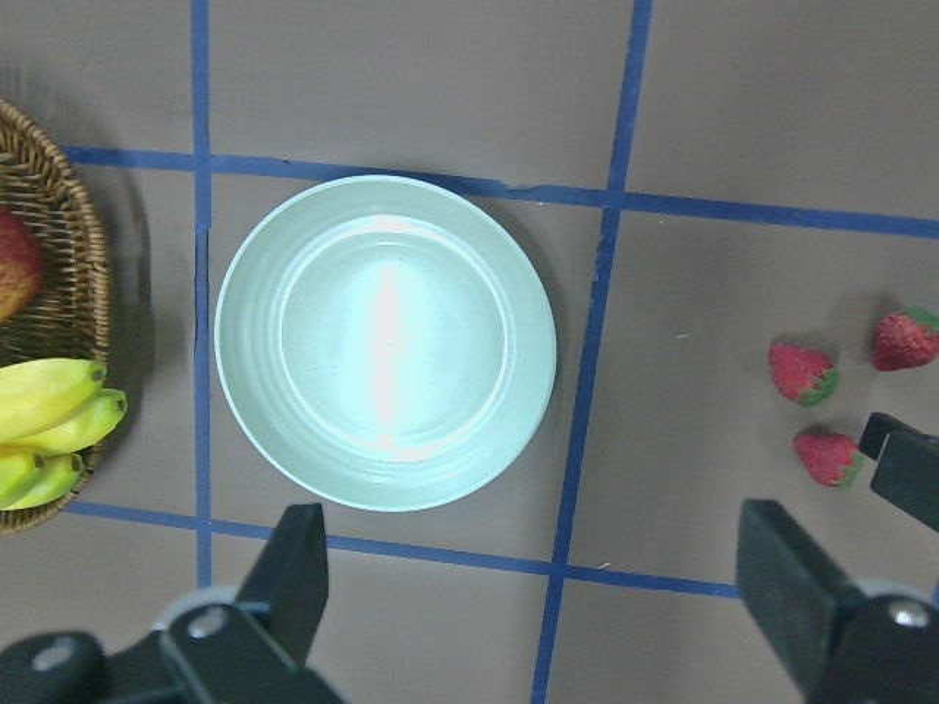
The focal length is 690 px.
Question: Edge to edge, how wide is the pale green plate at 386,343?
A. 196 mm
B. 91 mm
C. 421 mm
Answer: A. 196 mm

